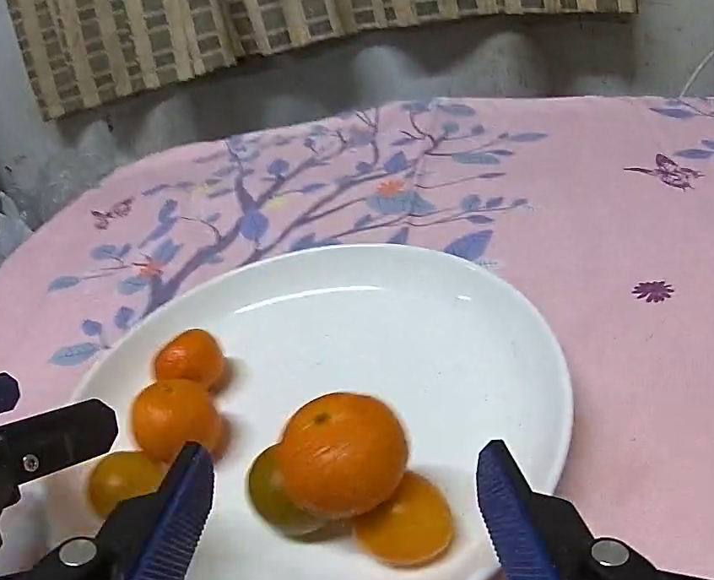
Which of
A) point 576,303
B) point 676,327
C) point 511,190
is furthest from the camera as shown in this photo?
point 511,190

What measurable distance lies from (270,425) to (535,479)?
13.7cm

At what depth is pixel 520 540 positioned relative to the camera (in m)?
0.085

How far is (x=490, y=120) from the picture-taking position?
56.6cm

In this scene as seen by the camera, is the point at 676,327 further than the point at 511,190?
No

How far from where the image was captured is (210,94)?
44.66 inches

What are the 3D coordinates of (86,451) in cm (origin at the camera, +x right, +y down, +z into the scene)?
(-8.6, 5.0, 14.4)

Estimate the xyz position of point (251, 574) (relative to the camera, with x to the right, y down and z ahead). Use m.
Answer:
(-0.043, 0.115, 0.185)

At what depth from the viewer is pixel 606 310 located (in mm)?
279

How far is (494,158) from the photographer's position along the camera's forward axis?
1.584 feet

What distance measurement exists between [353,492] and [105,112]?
4.453 ft

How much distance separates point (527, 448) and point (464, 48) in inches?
38.36

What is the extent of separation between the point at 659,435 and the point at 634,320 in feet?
0.274

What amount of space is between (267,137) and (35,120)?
105.5 centimetres

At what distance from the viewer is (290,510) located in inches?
7.12

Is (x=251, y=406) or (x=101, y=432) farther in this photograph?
(x=251, y=406)

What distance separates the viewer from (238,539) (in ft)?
0.657

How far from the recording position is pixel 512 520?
0.090 metres

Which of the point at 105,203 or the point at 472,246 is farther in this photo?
the point at 105,203

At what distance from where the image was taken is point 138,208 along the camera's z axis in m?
0.575

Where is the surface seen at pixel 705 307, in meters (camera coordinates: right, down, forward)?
(0.203, 0.007, 0.255)

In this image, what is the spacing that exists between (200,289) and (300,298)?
0.066 metres

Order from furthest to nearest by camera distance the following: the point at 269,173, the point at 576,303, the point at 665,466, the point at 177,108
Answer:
the point at 177,108 > the point at 269,173 > the point at 576,303 > the point at 665,466
